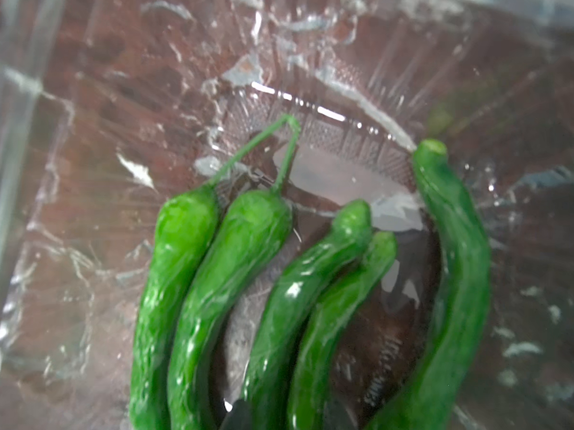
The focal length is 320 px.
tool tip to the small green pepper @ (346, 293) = 38 mm
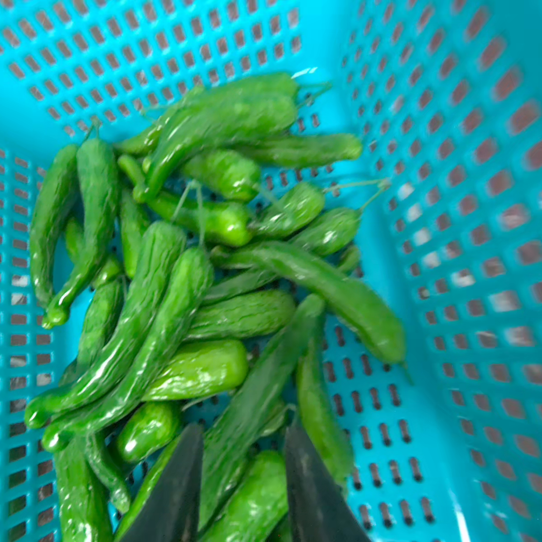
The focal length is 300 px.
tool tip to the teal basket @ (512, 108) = 122 mm
